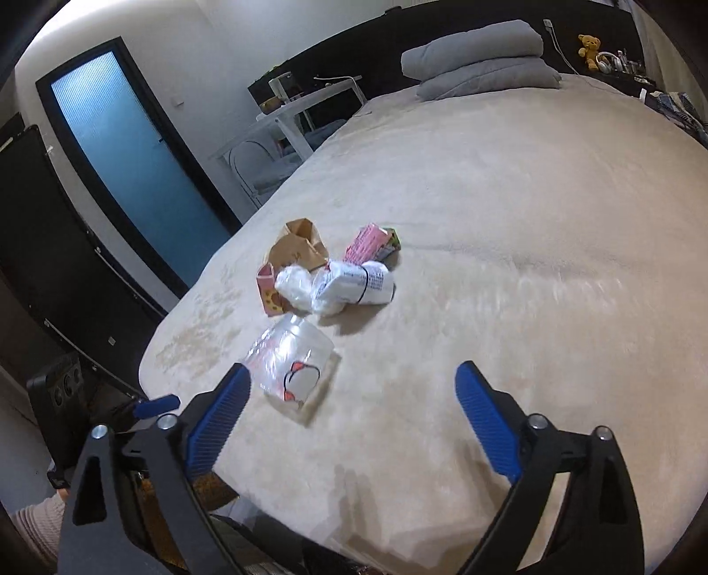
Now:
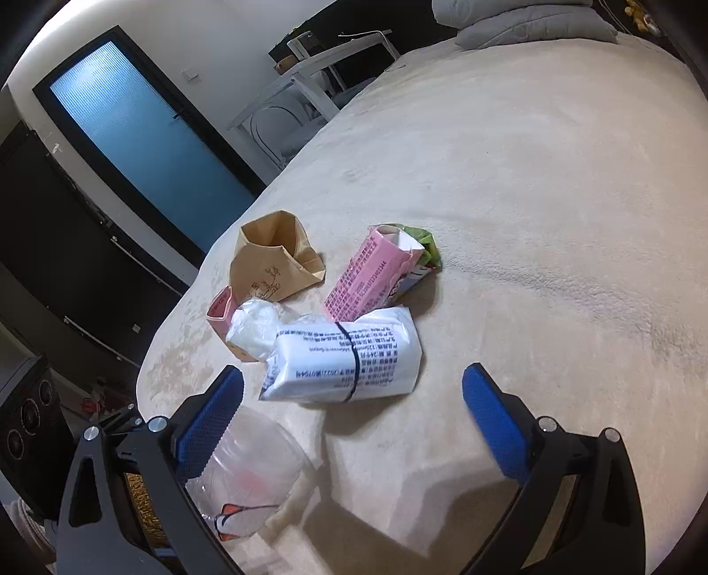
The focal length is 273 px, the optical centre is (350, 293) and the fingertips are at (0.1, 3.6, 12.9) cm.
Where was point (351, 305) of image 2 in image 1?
[357, 259]
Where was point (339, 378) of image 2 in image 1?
[360, 279]
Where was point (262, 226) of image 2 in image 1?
[295, 225]
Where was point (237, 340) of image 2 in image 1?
[284, 286]
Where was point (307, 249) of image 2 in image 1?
[319, 243]
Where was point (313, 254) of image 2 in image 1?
[322, 246]
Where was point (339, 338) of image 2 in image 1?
[357, 266]
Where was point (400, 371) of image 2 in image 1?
[385, 285]
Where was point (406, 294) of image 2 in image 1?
[382, 262]
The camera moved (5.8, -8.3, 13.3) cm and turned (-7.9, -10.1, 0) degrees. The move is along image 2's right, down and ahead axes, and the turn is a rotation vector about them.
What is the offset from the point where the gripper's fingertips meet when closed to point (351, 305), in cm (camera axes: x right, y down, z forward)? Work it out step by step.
Match in image 1: (357, 259)
Lens distortion: small
Corrected for the turn = (357, 259) rotated by (7.9, 10.1, 0) degrees = (407, 219)
Disparity in y = 219 - 305 = -86 px
Pixels from centre = 219 - 293 = -74 px
Depth = (focal length * move down - pixels from centre * move ahead) / disparity = (273 * (-8.3) - (-74) * 13.3) / (-86) = (-2265.9 - (-984.2)) / (-86) = -1281.7 / (-86) = 14.9 cm
Right of the camera = (x - centre x) * depth / focal length = (351 - 350) * 14.9 / 273 = 0.1 cm
Down from the camera = (y - centre y) * depth / focal length = (305 - 293) * 14.9 / 273 = 0.7 cm
From the fingertips = (right, down, depth) - fingertips = (0.1, 0.7, 14.9) - (0.1, 3.6, 12.9) = (0.0, -2.9, 2.0) cm
Would the fingertips close on that exact spot? no
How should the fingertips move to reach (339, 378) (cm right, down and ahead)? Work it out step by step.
Match in image 1: (360, 279)
Lens distortion: small
Corrected for the turn = (360, 279) rotated by (7.9, 10.1, 0) degrees = (410, 240)
Disparity in y = 240 - 378 = -138 px
Pixels from centre = 240 - 293 = -53 px
Depth = (focal length * move down - pixels from centre * move ahead) / disparity = (273 * (-8.3) - (-53) * 13.3) / (-138) = (-2265.9 - (-704.9)) / (-138) = -1561 / (-138) = 11.3 cm
Right of the camera = (x - centre x) * depth / focal length = (339 - 350) * 11.3 / 273 = -0.5 cm
Down from the camera = (y - centre y) * depth / focal length = (378 - 293) * 11.3 / 273 = 3.5 cm
From the fingertips = (right, down, depth) - fingertips = (-0.5, 3.5, 11.3) - (0.1, 3.6, 12.9) = (-0.6, -0.1, -1.6) cm
Would the fingertips close on that exact spot? yes
